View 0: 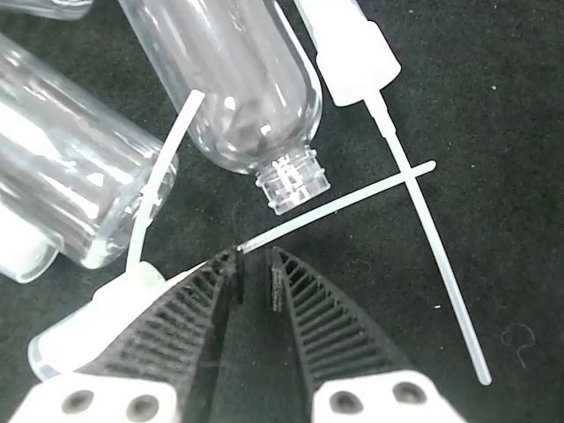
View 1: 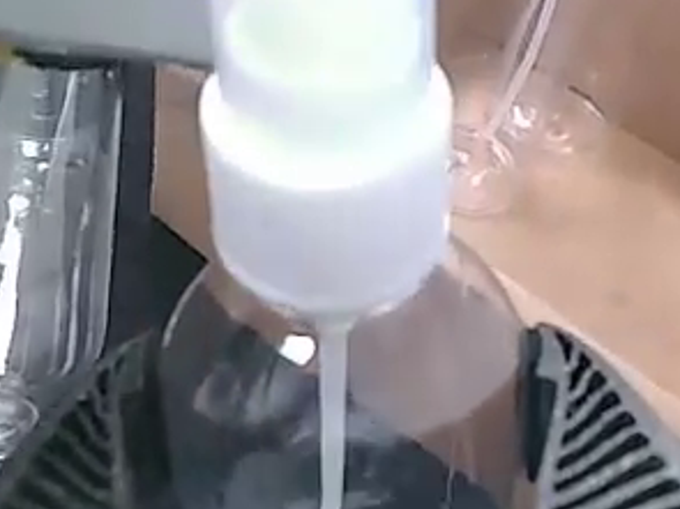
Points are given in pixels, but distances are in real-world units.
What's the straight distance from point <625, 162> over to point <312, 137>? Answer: 23.9 cm
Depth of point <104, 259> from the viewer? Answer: 22.8 cm
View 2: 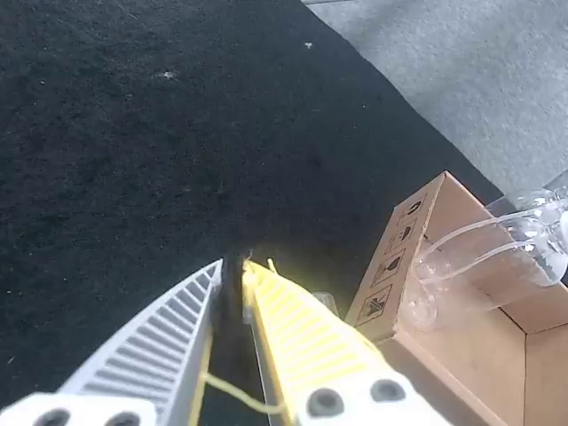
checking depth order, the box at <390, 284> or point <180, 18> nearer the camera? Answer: The box at <390, 284>
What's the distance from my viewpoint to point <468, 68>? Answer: 44.3 cm
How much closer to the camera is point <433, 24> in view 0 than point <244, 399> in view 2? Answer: 3.8 cm
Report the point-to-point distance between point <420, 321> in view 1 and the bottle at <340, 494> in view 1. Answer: 2.2 cm
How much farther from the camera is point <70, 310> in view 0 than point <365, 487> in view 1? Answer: 2.0 cm
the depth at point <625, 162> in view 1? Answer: 30.9 cm
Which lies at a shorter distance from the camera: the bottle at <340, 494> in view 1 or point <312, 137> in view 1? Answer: Point <312, 137> in view 1
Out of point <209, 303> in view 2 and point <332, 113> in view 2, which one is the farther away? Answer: Point <332, 113> in view 2
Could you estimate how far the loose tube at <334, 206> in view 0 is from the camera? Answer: 14.0 cm
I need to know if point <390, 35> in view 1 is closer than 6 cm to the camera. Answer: No
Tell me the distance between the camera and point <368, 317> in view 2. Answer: 21.6 cm
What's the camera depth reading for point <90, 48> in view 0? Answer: 14.5 cm
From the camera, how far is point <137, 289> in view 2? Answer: 18.7 cm
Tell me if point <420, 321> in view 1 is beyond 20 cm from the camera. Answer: No
